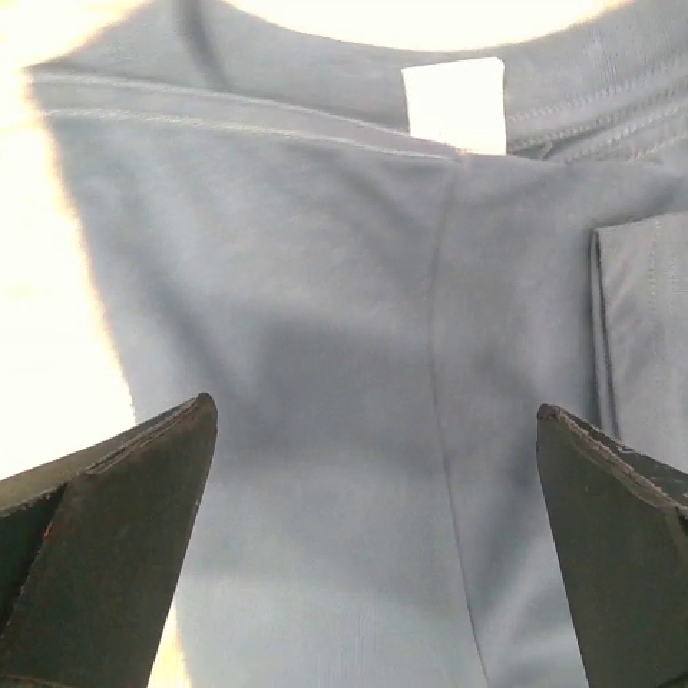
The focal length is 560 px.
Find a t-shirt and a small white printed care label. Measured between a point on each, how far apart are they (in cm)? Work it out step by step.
T-shirt: pixel (377, 293), depth ≈ 17.5 cm
Small white printed care label: pixel (453, 96), depth ≈ 16.4 cm
Gap across the image ≈ 6.1 cm
Depth gap = 17.5 - 16.4 = 1.1 cm
Distance = √(gap across the image² + depth gap²) = √(6.1² + 1.1²) = 6.2 cm
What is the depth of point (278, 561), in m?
0.194
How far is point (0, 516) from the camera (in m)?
0.073
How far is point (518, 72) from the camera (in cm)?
16.3
